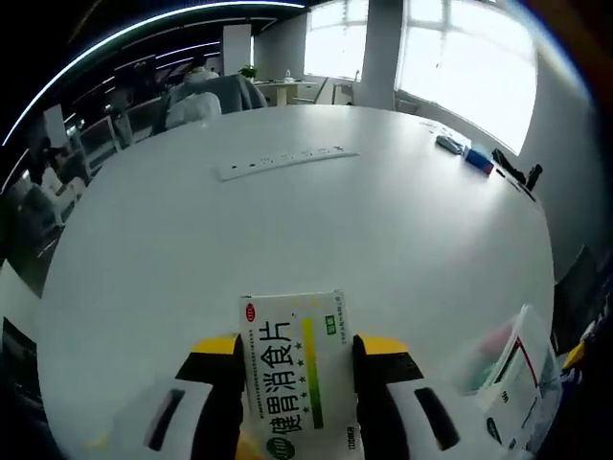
- Estimate how far from the lens the surface at <174, 228> is.
- 232 millimetres
- Now find how far the white table @ <287, 230> is from the white medicine box @ <295, 379>.
- 173 millimetres
- Who's closer to the camera, the white power strip @ <287, 161> or the white medicine box @ <295, 379>?
- the white medicine box
- Is the surface at <415, 89> or is the white table @ <287, 230> the farther one from the camera?
- the surface at <415, 89>
- Give me the depth of the surface at <357, 120>.
- 650 millimetres
- Does the surface at <314, 163> fall at a range of less than 600 millimetres from the camera? (yes/no)
- yes
- Looking at this photo, what's the depth of the surface at <249, 183>?
- 303 millimetres
